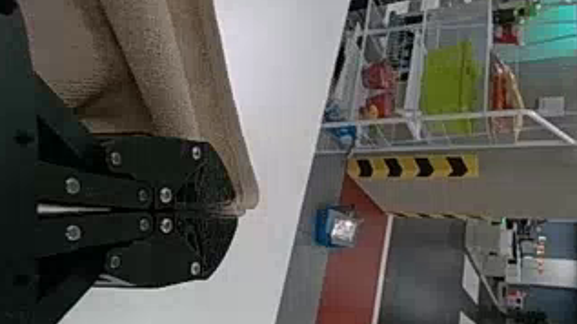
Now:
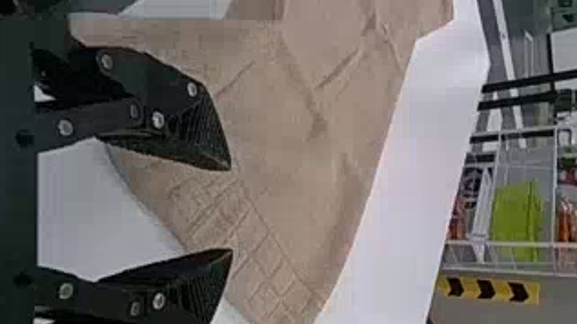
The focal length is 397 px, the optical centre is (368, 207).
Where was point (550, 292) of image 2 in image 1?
[488, 163]
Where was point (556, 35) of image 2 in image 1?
out of view
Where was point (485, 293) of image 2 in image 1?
[423, 171]
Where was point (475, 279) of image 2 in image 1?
[413, 157]
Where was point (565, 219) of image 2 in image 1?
[499, 84]
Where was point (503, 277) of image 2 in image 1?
[440, 153]
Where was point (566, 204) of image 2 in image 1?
[502, 67]
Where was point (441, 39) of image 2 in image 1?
out of view
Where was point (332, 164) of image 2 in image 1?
out of view
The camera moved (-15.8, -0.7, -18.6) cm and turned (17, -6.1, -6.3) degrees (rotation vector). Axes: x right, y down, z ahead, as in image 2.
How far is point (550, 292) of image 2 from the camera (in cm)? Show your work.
In image 1: (488, 163)
Lens distortion: small
Without the rotation = (488, 163) rotated by (-17, 6.1, 6.3) degrees = (536, 299)
Disparity in x = 536 − 550 = -14 px
Pixels from centre = 536 − 368 = 168 px
Depth = (focal length × move right − pixels from centre × move ahead) ÷ disparity = (397 × (-15.8) − 168 × (-18.6)) ÷ (-14) = (-6272.6 − (-3124.8)) ÷ (-14) = -3147.8 ÷ (-14) = 224.8 cm
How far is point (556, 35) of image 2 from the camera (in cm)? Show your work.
In image 1: out of view, so can't triangulate
Depth by eye ≈ 786.9 cm
